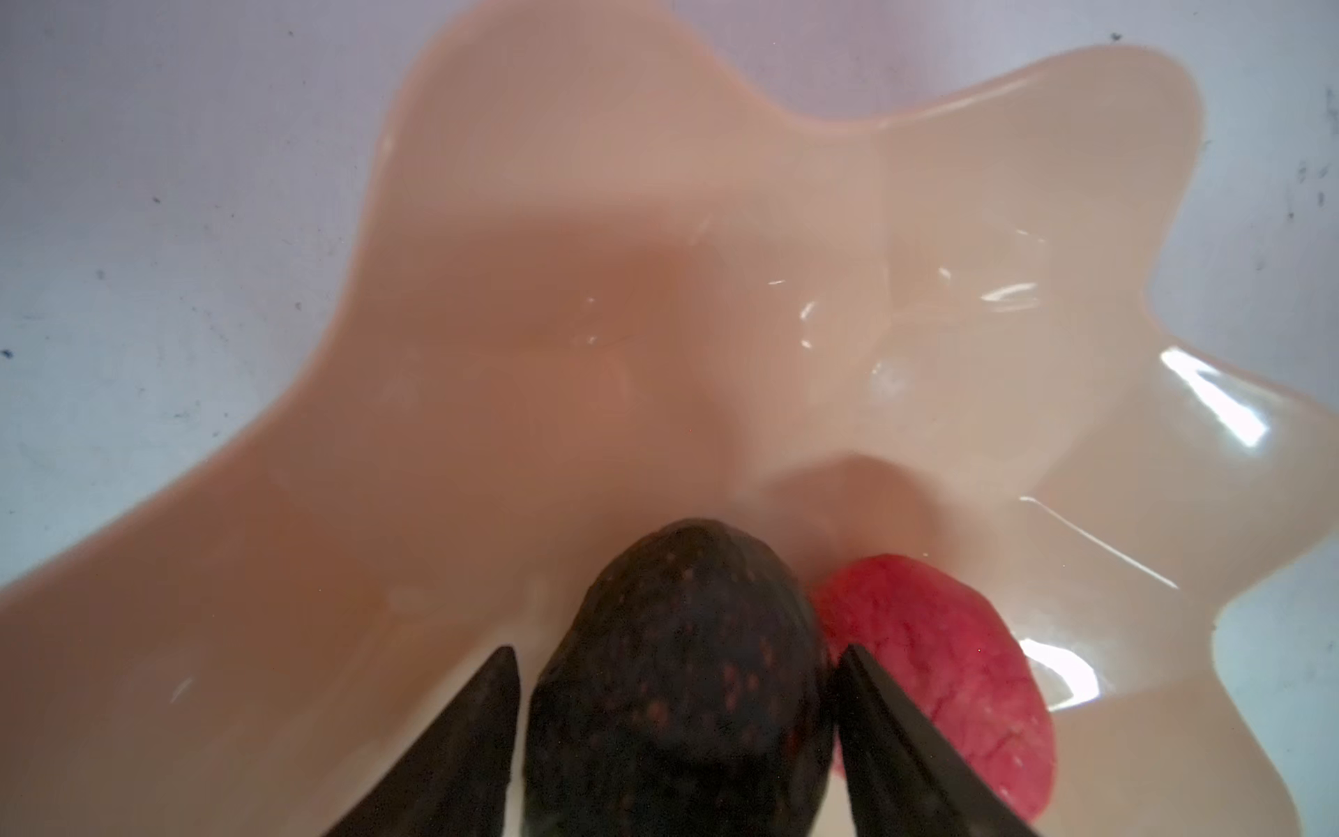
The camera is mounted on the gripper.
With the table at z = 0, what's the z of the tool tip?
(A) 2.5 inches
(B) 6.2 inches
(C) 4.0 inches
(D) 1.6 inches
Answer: D
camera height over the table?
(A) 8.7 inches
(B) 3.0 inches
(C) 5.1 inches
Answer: C
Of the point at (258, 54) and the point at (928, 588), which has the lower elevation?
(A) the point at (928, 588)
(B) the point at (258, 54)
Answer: B
